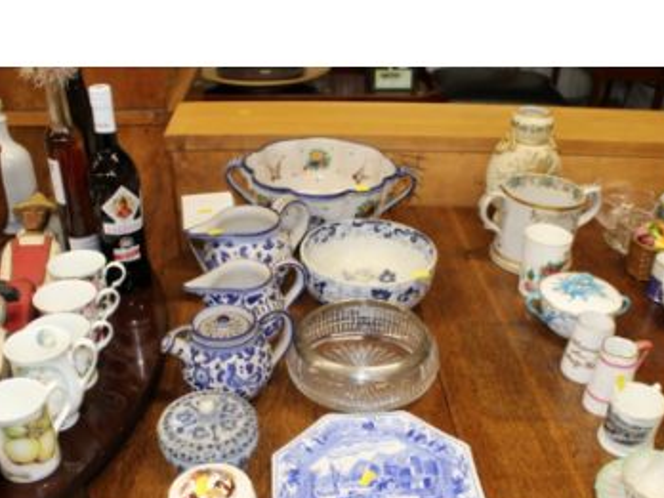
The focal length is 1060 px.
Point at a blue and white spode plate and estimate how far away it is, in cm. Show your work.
Position in the image: (371, 474)
Edge pixels: (273, 481), (474, 466)
Size in the image = √((474 − 273)² + (481 − 466)²) = 202 px
Real size ≈ 23.9 cm
Distance from the camera = focal length × real size ÷ size in the image = 1060 × 23.9 ÷ 202 = 125.4 cm
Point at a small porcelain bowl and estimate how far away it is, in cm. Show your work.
Position in the image: (369, 262)
Edge pixels: (302, 258), (435, 266)
Size in the image = √((435 − 302)² + (266 − 258)²) = 133 px
Real size ≈ 20.2 cm
Distance from the camera = focal length × real size ÷ size in the image = 1060 × 20.2 ÷ 133 = 161.0 cm
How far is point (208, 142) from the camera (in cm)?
179.0
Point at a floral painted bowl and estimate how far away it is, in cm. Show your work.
Position in the image: (323, 178)
Edge pixels: (226, 168), (415, 186)
Size in the image = √((415 − 226)² + (186 − 168)²) = 190 px
Real size ≈ 31.2 cm
Distance from the camera = focal length × real size ÷ size in the image = 1060 × 31.2 ÷ 190 = 174.1 cm
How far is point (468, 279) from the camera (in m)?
1.649
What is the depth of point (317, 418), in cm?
134.6
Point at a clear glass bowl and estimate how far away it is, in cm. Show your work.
Position in the image: (363, 357)
Edge pixels: (289, 355), (437, 359)
Size in the image = √((437 − 289)² + (359 − 355)²) = 148 px
Real size ≈ 20.1 cm
Distance from the camera = focal length × real size ÷ size in the image = 1060 × 20.1 ÷ 148 = 144.0 cm
